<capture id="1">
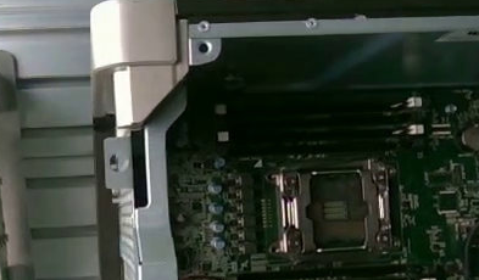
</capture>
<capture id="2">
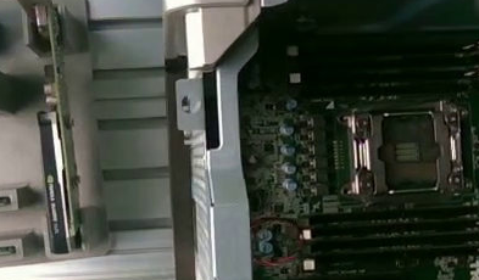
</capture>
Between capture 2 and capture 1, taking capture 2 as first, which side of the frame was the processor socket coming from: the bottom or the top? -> The top
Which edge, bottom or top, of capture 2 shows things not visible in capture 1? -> Bottom
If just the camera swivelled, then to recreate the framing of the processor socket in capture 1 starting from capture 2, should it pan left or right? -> Right
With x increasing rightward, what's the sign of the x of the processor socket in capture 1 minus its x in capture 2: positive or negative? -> Negative
